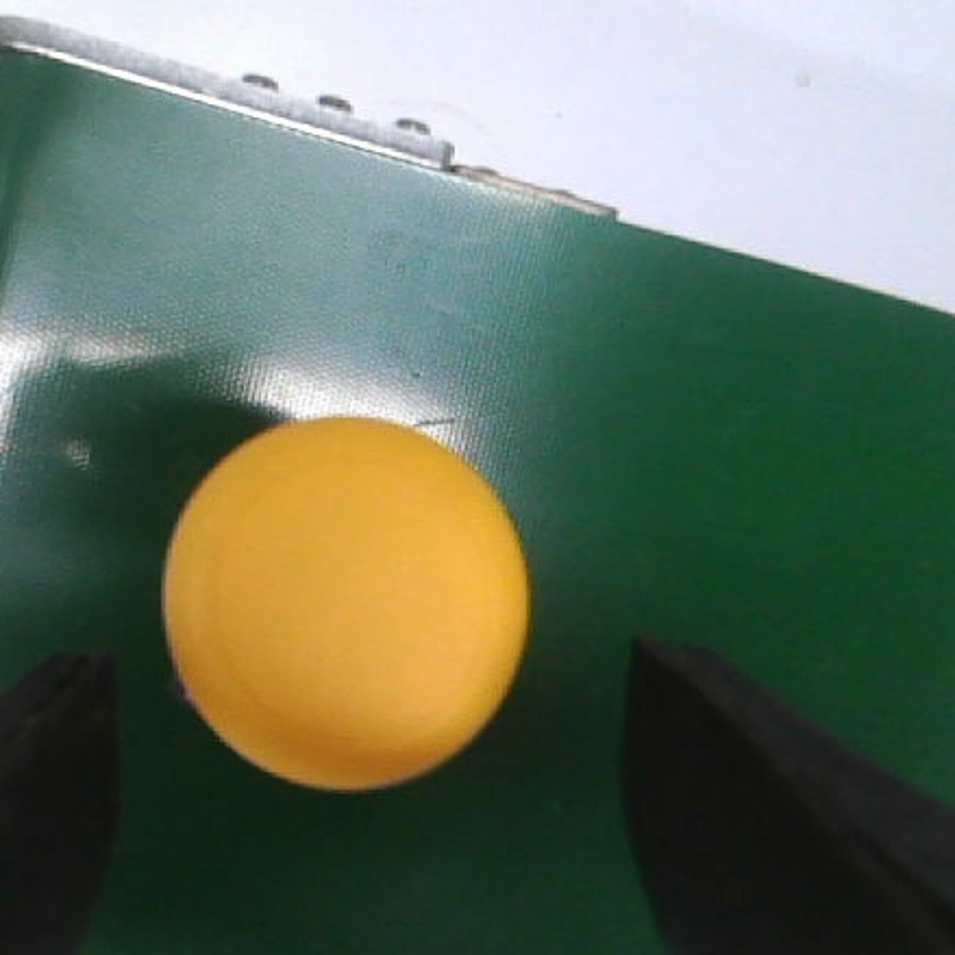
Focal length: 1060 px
What would you say the width of the yellow button at pixel x=346, y=571 is? Report lengths in centimeters. -> 4.5 cm
